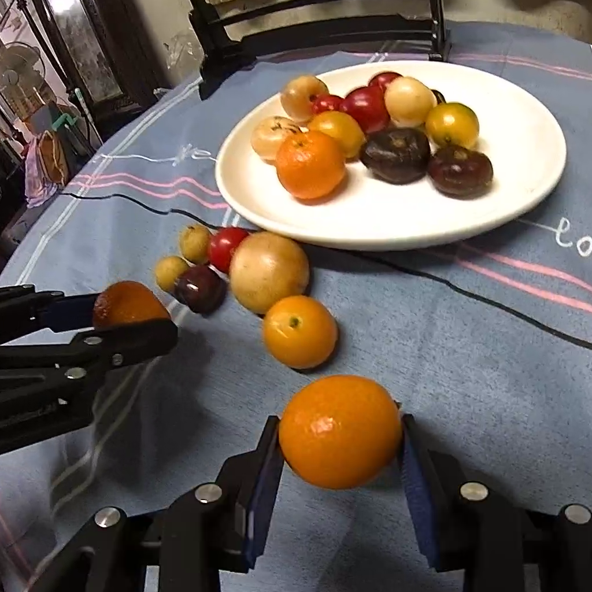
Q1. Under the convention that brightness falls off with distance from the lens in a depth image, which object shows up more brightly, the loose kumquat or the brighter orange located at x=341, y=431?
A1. the brighter orange

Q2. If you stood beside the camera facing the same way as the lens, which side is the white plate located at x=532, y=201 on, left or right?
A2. right

